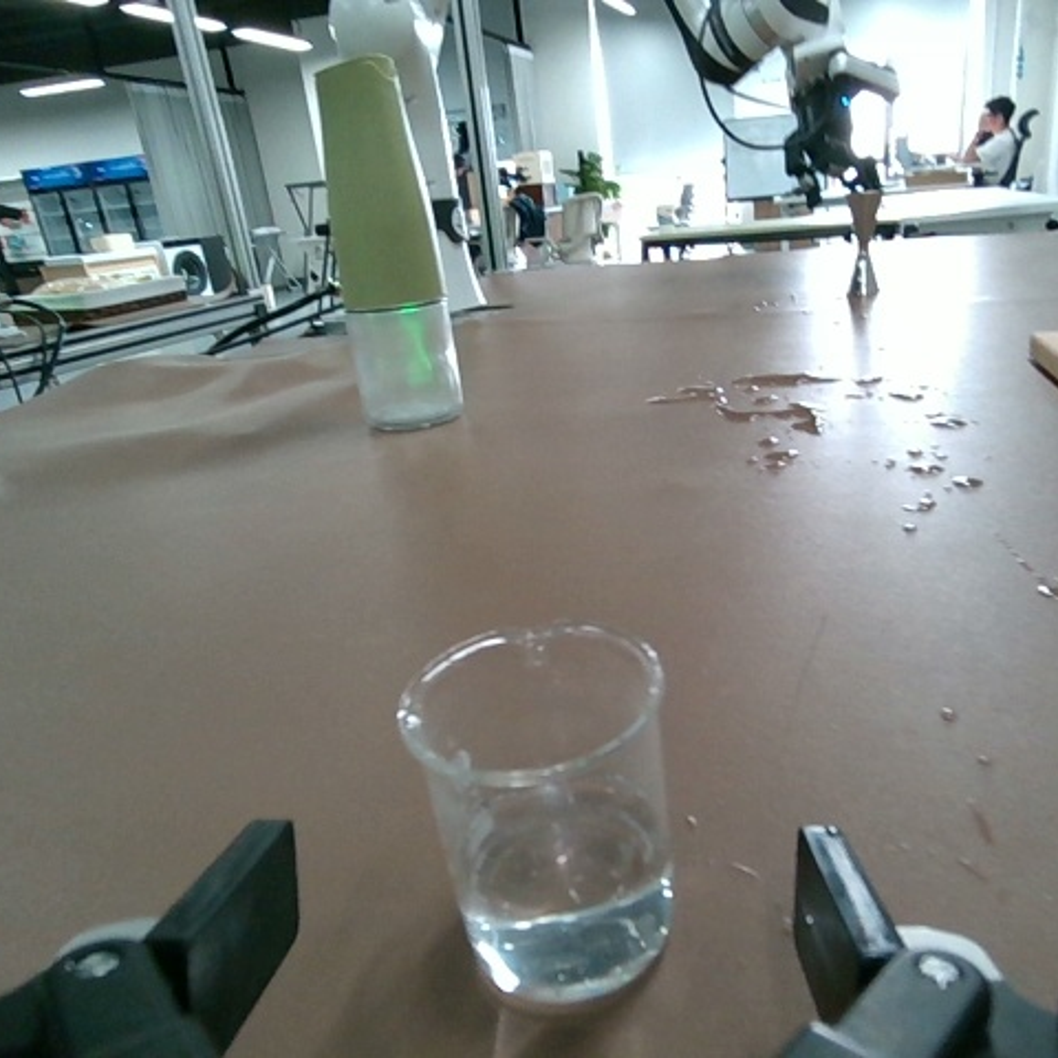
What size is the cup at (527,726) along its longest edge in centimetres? Approximately 7.4 cm
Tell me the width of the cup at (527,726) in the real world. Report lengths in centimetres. Approximately 4.4 cm
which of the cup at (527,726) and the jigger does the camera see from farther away The jigger
